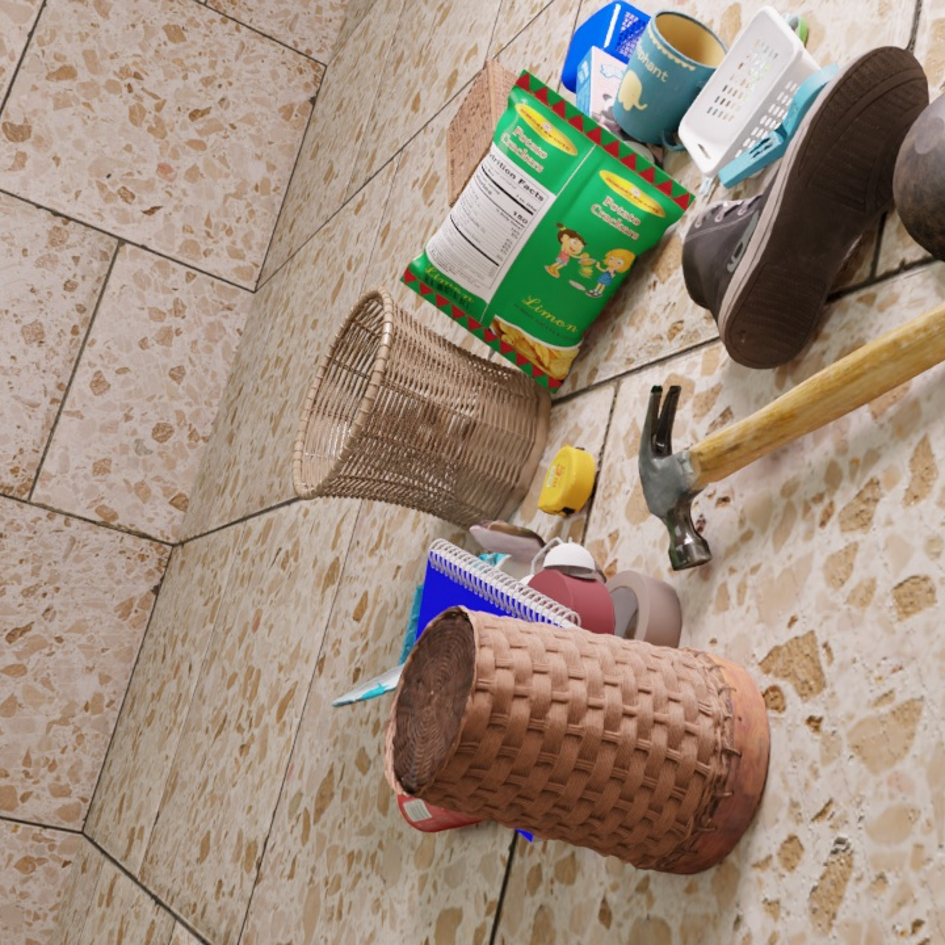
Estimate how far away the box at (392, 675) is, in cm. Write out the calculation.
Edge pixels: (479, 553), (348, 705)
Actual size parallel to the image plane ~ 19.8 cm
Size in pixels = sqrt((479 - 348)**2 + (705 - 553)**2) = 201 px
Focal length ~ 1200 px
Depth = focal length * actual size / size in pixels = 1200 * 19.8 / 201 = 118.2 cm
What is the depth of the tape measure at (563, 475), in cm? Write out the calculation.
Edge pixels: (579, 447), (559, 515)
Actual size parallel to the image plane ~ 6.5 cm
Size in pixels = sqrt((579 - 559)**2 + (515 - 447)**2) = 71 px
Depth = focal length * actual size / size in pixels = 1200 * 6.5 / 71 = 109.9 cm
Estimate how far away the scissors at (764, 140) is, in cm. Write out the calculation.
Edge pixels: (795, 13), (708, 193)
Actual size parallel to the image plane ~ 17.6 cm
Size in pixels = sqrt((795 - 708)**2 + (193 - 13)**2) = 200 px
Depth = focal length * actual size / size in pixels = 1200 * 17.6 / 200 = 105.6 cm
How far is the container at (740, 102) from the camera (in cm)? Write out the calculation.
Edge pixels: (794, 30), (697, 168)
Actual size parallel to the image plane ~ 14.0 cm
Size in pixels = sqrt((794 - 697)**2 + (168 - 30)**2) = 169 px
Depth = focal length * actual size / size in pixels = 1200 * 14.0 / 169 = 99.4 cm
